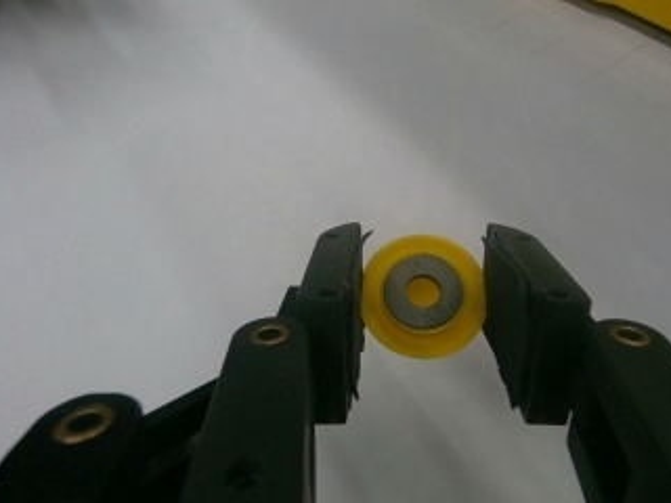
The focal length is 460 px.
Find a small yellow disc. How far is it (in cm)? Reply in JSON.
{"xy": [422, 302], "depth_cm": 9.3}
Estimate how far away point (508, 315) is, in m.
0.088
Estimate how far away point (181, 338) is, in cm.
14.9
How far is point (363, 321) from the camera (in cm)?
9.7
